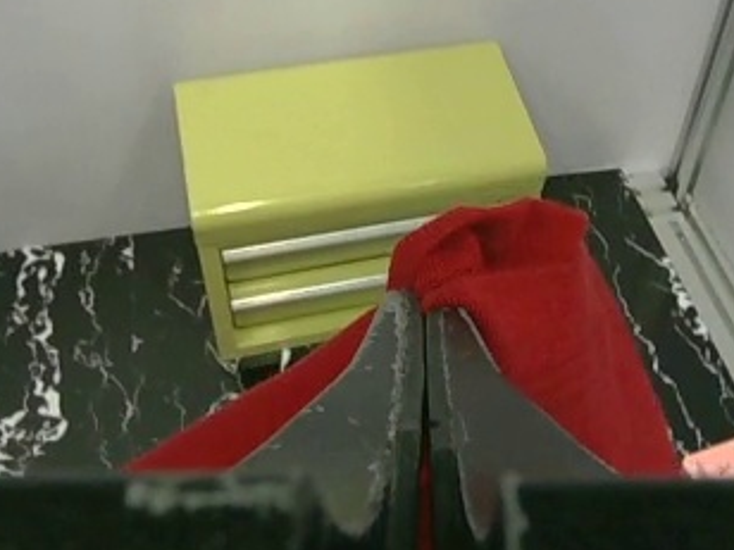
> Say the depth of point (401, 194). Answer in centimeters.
71 cm
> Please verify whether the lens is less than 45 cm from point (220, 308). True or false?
false
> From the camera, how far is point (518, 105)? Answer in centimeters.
75 cm
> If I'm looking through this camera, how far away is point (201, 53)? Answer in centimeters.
77 cm
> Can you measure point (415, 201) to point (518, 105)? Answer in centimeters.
12 cm
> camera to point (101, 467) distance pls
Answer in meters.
0.76 m
